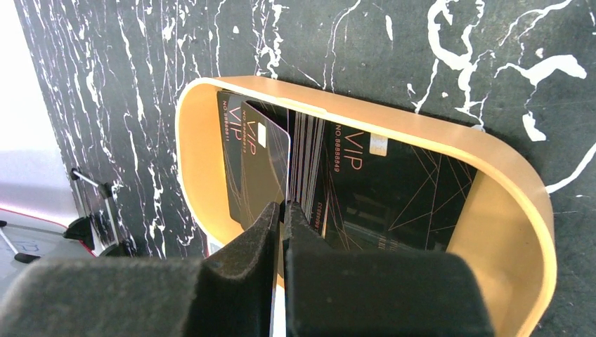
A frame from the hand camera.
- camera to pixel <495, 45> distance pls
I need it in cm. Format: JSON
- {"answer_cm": 11.0}
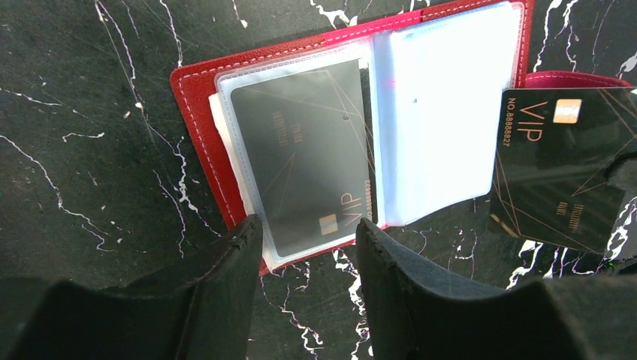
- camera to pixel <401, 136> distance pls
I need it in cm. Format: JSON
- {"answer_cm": 14.6}
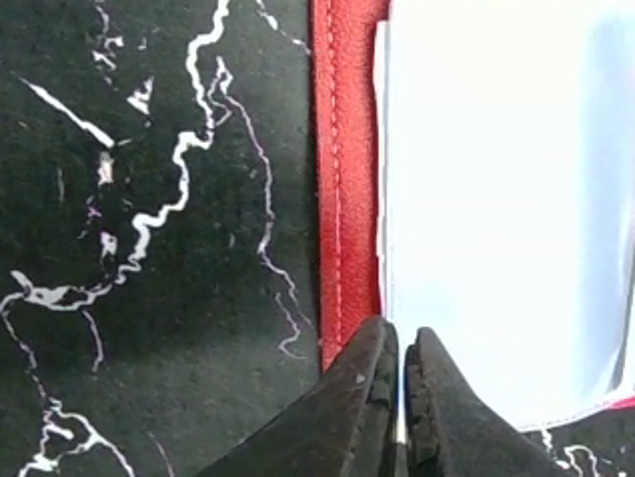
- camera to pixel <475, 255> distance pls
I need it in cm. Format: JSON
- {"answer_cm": 18.1}
